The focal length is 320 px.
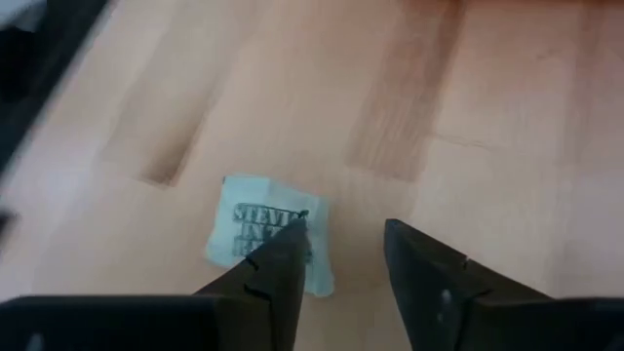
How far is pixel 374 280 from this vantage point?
10.8 cm

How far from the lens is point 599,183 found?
102 millimetres

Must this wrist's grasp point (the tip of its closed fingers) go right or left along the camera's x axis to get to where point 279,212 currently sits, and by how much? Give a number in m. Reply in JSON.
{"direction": "left", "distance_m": 0.023}

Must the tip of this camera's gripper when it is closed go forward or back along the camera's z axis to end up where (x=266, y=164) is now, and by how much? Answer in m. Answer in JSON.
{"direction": "forward", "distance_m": 0.020}

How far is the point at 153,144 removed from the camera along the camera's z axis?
5.69 inches

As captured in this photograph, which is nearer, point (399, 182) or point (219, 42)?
point (399, 182)

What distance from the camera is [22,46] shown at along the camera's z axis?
0.18m

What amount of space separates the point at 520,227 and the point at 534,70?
6.1 cm

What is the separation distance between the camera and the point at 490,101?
11.8cm

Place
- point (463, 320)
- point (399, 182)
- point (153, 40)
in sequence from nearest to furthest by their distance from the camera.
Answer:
1. point (463, 320)
2. point (399, 182)
3. point (153, 40)

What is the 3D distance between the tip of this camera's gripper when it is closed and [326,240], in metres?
0.009

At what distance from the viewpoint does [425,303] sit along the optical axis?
75 mm

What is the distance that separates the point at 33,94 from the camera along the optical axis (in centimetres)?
17.1

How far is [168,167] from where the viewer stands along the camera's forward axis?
0.14 metres

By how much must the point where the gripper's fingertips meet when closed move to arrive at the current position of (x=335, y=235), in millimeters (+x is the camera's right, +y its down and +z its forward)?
(-2, 2, 6)

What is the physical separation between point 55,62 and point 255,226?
160 millimetres

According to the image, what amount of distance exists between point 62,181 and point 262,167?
0.333 ft

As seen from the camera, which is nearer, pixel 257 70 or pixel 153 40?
pixel 257 70

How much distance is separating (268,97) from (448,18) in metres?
0.08

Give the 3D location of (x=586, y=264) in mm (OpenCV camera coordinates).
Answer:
(85, 27, 97)

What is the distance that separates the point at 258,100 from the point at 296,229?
2.74 inches

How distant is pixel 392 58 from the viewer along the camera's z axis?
0.13m

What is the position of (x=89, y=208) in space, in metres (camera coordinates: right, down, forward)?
(-0.102, 0.013, 0.142)

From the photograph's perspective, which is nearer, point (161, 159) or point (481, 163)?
point (481, 163)

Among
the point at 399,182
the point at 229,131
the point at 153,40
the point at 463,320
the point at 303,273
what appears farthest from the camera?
the point at 153,40

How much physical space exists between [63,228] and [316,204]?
0.12 m

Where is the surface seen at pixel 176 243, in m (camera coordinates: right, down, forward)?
(-0.056, 0.026, 0.128)
